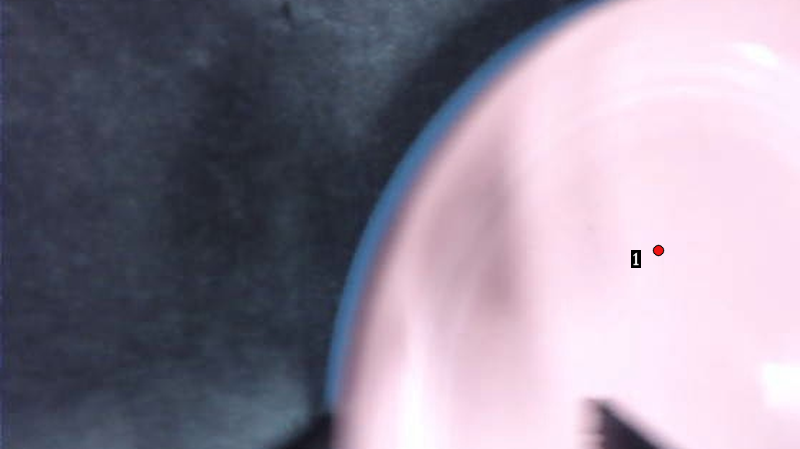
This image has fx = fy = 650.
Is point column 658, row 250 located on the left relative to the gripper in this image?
no

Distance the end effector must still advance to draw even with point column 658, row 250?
7.0 centimetres

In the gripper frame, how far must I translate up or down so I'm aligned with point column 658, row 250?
up by 1.0 centimetres

